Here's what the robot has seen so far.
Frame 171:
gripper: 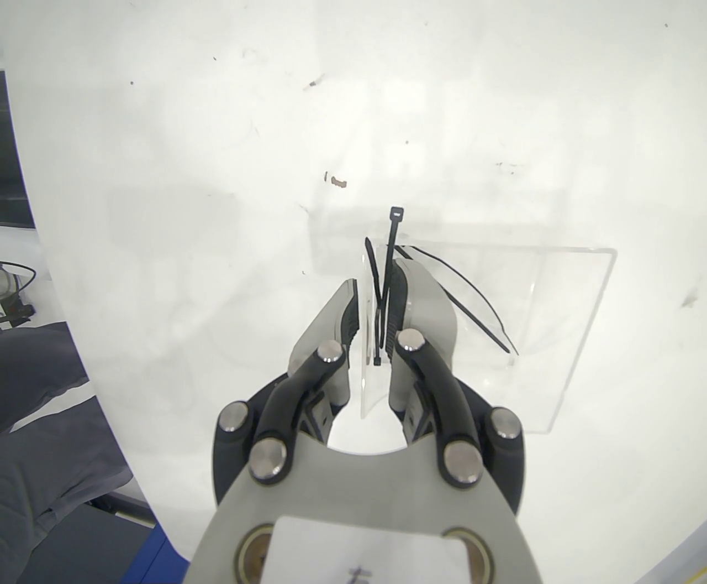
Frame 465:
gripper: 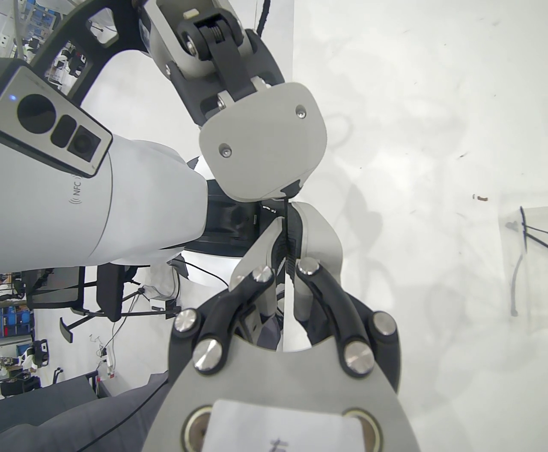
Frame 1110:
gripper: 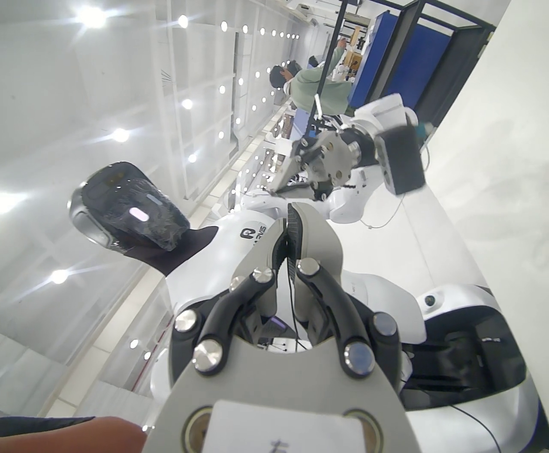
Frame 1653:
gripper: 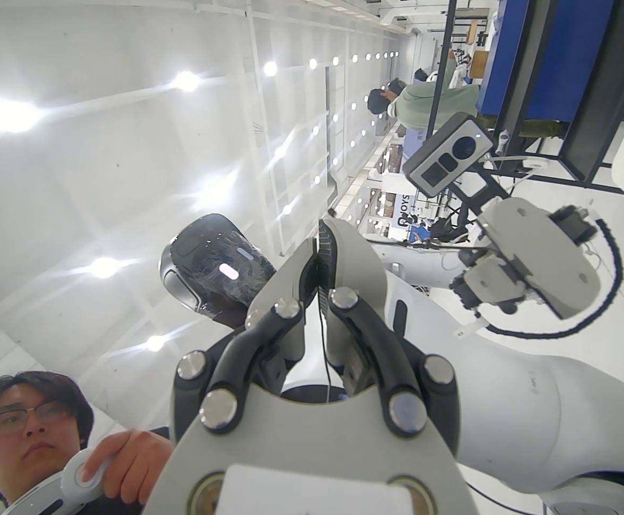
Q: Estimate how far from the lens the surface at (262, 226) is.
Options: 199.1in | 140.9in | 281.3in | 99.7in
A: 199.1in
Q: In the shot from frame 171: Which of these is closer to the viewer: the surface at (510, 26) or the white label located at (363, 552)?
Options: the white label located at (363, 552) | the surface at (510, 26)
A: the white label located at (363, 552)
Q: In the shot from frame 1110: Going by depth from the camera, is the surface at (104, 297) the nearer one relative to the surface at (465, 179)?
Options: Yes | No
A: No
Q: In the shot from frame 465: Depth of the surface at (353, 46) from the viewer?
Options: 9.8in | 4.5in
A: 9.8in
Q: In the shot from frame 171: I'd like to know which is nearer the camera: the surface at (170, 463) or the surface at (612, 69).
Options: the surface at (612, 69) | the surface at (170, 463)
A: the surface at (612, 69)
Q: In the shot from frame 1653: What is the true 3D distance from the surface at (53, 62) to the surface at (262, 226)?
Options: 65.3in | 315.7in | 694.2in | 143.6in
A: 143.6in
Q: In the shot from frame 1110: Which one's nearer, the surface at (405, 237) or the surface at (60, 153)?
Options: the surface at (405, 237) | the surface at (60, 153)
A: the surface at (405, 237)
